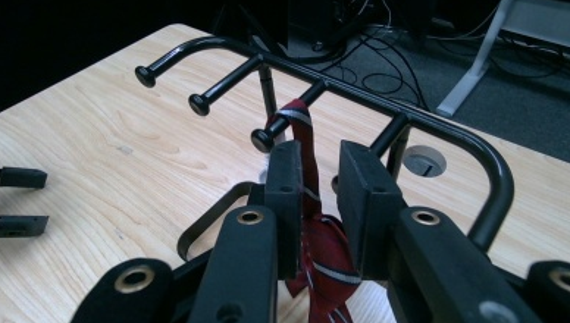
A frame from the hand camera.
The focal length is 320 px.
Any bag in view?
no
